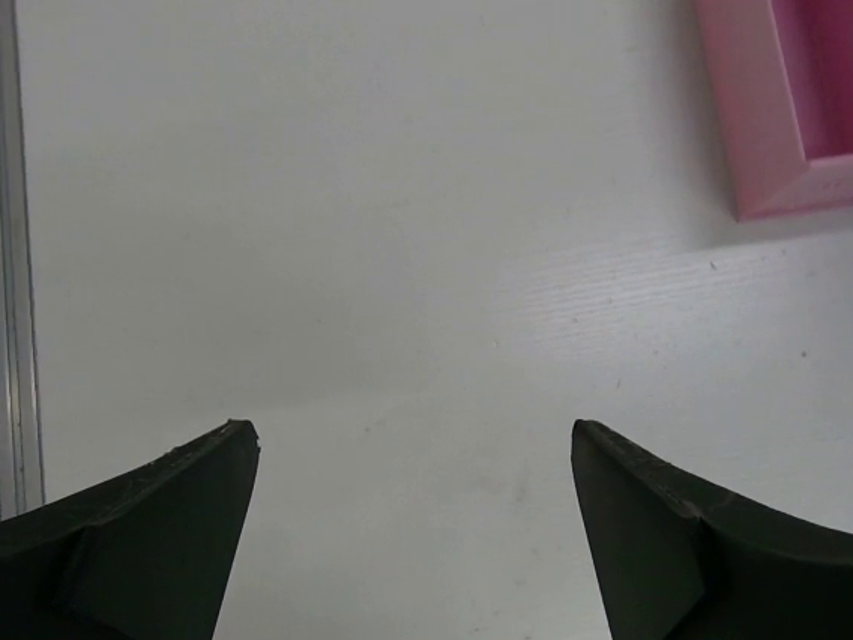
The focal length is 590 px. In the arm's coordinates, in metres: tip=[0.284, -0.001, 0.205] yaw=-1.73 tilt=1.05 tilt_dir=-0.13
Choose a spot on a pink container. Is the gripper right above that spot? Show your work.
Pink container: pixel (810, 74)
Where the gripper would land: (440, 450)
Gap right in the image ≈ 0.231 m
Gap up in the image ≈ 0.227 m
Image right, in the arm's axes = (cos(yaw), sin(yaw)) = (cos(-1.73), sin(-1.73)) = (-0.159, -0.987)
Image up, in the arm's axes = (-sin(yaw), cos(yaw)) = (0.987, -0.159)
Move = gap right × image right + gap up × image up = 0.231 × (-0.159, -0.987) + 0.227 × (0.987, -0.159) = (0.187, -0.264) m
Target = tip + move = (0.284, -0.001) + (0.187, -0.264) = (0.471, -0.265) m
Distance to move = √(0.187² + (-0.264)²) = 0.324 m
Lined up (within 0.02 m)? 0.324 ≥ 0.02, so no
